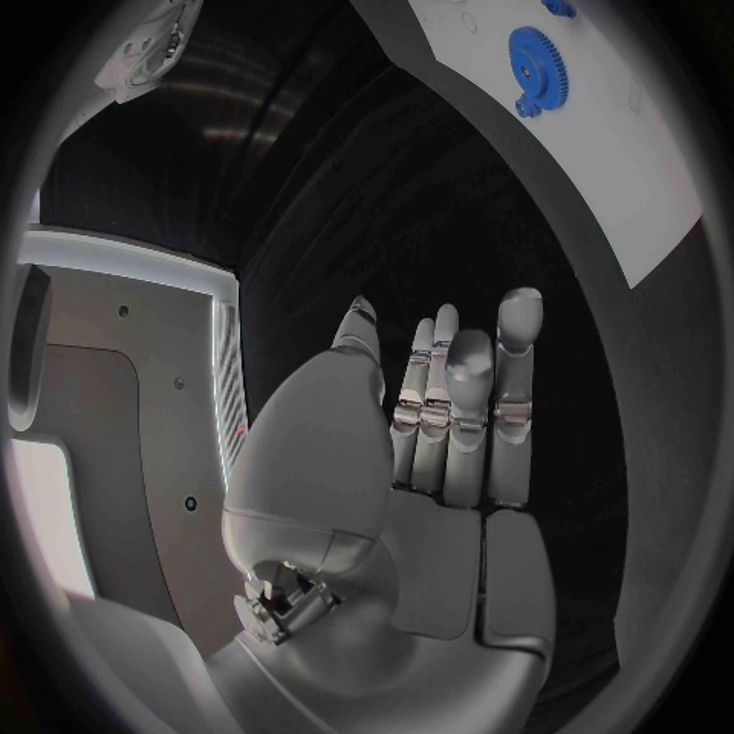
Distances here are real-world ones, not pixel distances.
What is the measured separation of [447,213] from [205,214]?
1.328 meters

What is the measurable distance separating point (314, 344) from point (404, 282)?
35.1 cm

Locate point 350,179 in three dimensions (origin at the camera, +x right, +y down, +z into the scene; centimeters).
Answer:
(-5.8, -45.6, 53.4)

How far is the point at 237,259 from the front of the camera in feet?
4.211

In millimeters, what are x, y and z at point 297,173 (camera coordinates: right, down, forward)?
(-316, -677, 728)

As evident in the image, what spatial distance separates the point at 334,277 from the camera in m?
0.590

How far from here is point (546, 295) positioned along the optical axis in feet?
0.816

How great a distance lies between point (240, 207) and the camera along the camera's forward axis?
3.050ft

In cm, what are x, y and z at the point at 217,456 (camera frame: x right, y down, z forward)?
(-95.7, 44.3, 106.8)

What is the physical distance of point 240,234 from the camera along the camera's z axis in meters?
1.094

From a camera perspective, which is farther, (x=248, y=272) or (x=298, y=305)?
(x=248, y=272)

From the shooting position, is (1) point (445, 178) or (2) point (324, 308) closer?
(1) point (445, 178)

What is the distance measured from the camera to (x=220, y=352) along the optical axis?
120.1 cm

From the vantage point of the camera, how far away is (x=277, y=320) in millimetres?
848

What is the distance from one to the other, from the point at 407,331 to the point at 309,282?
40.9 cm

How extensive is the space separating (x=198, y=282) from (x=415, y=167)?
1.508 m

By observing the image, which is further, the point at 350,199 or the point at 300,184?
the point at 300,184

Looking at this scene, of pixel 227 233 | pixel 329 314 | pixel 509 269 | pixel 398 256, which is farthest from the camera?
pixel 227 233

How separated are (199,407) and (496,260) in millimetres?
1511

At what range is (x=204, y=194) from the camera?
2.505 feet

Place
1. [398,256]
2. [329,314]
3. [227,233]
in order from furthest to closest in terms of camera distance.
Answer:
1. [227,233]
2. [329,314]
3. [398,256]

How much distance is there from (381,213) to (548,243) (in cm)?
37.5

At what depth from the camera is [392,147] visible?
431 millimetres
